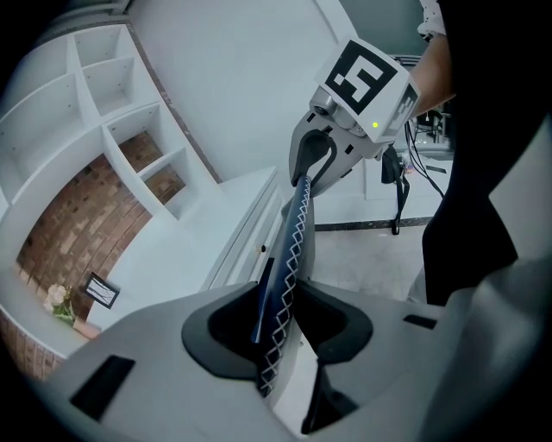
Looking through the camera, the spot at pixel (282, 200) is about 507 mm away.
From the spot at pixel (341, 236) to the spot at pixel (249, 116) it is 1050 mm.
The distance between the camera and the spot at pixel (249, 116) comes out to 623 mm.
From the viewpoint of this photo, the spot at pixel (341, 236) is 965 mm away.
